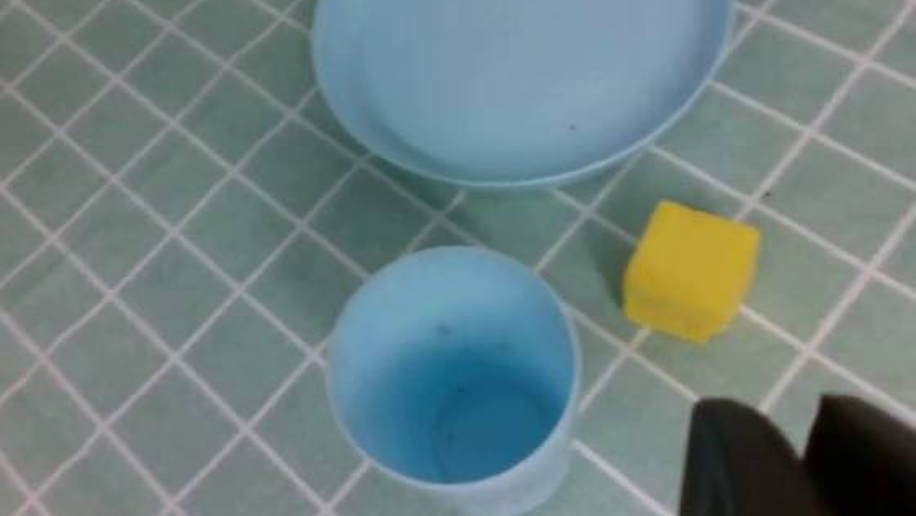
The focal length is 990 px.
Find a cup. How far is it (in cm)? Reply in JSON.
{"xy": [453, 380], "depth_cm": 36.8}
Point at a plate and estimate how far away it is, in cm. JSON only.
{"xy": [522, 13], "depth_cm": 46.3}
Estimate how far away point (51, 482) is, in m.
0.41
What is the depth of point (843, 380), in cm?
35.1
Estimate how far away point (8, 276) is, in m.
0.47
